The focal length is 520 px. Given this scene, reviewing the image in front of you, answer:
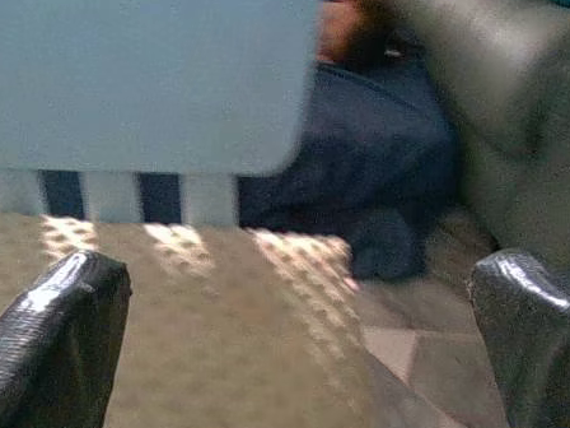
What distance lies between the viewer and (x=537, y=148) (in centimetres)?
83.2

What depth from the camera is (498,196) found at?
0.925 m

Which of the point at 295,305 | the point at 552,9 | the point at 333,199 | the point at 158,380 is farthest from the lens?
the point at 333,199

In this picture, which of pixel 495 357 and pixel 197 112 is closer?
pixel 495 357

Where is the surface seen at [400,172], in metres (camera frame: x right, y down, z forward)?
(0.214, -0.074, 0.969)

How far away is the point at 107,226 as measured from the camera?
0.455 m

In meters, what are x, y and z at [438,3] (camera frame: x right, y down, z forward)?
(0.308, -0.421, 1.063)

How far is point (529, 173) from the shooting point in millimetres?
852

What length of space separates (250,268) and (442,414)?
534 millimetres

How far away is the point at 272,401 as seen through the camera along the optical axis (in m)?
0.339

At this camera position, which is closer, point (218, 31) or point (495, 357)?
point (495, 357)

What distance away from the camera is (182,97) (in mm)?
419

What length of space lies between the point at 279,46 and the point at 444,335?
65.6 cm

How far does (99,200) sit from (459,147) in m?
0.725

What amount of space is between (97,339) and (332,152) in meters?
0.879

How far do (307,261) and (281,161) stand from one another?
0.294ft

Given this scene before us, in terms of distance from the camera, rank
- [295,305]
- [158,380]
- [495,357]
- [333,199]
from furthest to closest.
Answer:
[333,199] → [295,305] → [158,380] → [495,357]

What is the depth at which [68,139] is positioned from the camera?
435mm

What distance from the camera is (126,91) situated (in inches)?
16.37

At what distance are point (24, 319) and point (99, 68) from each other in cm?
37.9

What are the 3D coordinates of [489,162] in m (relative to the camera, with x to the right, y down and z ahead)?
(0.360, -0.089, 0.924)

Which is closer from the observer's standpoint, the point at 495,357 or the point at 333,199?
the point at 495,357

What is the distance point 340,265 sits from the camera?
45.3 cm
